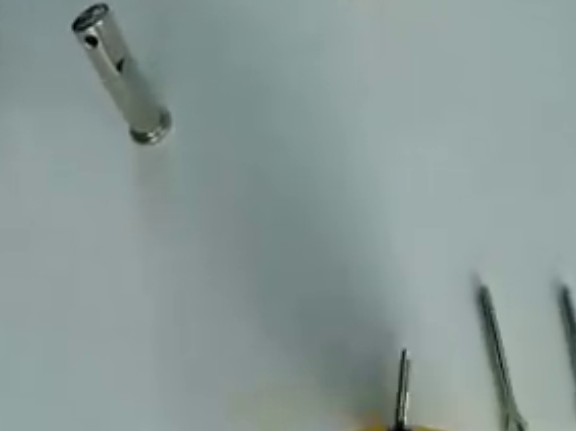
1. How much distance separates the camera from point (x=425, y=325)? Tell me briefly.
From the lens, point (x=425, y=325) is about 12.9 centimetres away.
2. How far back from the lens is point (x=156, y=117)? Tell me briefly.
The distance between the lens and point (x=156, y=117) is 16.5 centimetres.
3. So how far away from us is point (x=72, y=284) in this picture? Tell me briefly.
The distance between the lens and point (x=72, y=284) is 15.1 centimetres.
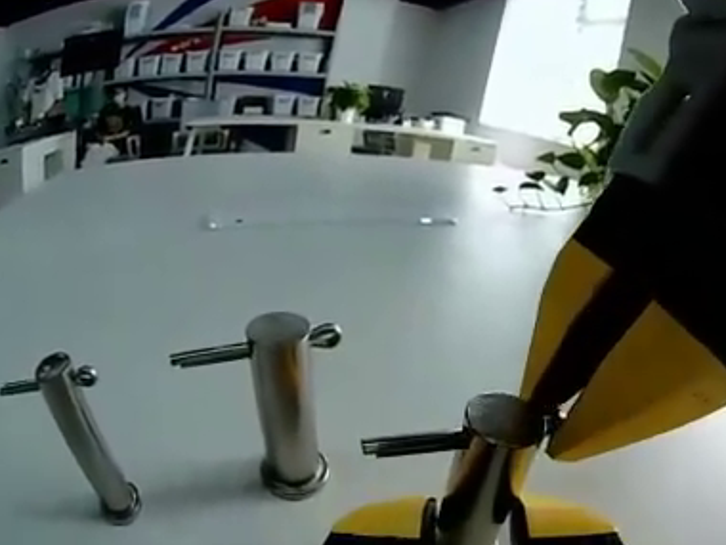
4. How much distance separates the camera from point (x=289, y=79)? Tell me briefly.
From the lens, point (x=289, y=79) is about 488.1 centimetres away.
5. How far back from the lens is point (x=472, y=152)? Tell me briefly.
The distance between the lens and point (x=472, y=152) is 323.4 centimetres.
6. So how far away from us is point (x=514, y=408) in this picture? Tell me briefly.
The distance between the lens and point (x=514, y=408) is 8.9 centimetres.
